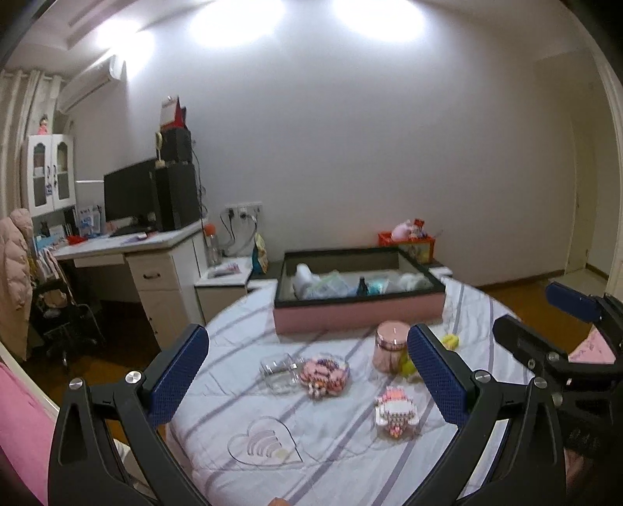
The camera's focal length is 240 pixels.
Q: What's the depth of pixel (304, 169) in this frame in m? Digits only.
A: 1.397
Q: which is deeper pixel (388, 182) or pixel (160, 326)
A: pixel (388, 182)
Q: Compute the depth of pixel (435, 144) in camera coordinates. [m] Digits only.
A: 1.335
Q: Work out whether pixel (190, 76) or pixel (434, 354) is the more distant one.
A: pixel (190, 76)
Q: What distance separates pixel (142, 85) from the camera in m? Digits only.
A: 1.147
